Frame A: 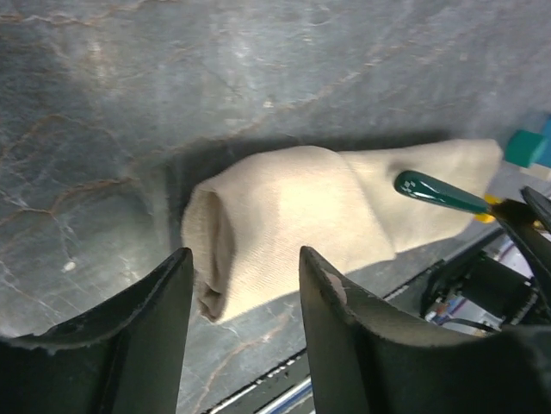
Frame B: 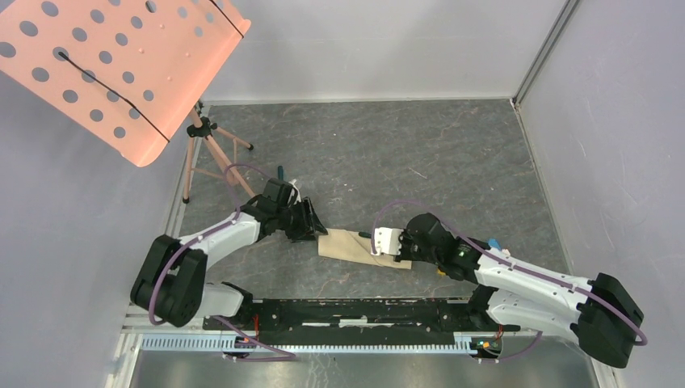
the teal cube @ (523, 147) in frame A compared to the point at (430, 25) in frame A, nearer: point at (430, 25) in frame A
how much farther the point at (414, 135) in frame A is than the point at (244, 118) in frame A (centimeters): 10.6
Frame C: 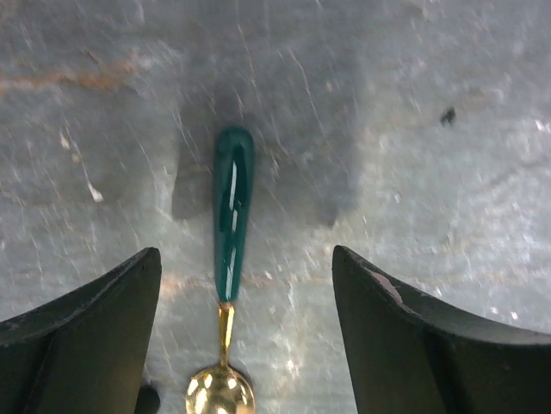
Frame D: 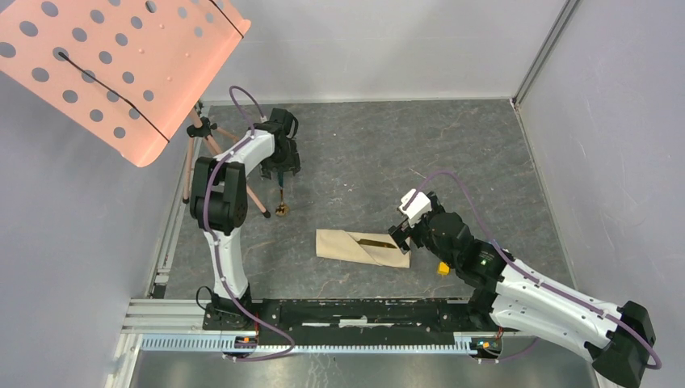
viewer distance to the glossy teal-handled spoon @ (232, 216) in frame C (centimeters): 14.9
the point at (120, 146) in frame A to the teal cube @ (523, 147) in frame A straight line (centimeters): 41.1
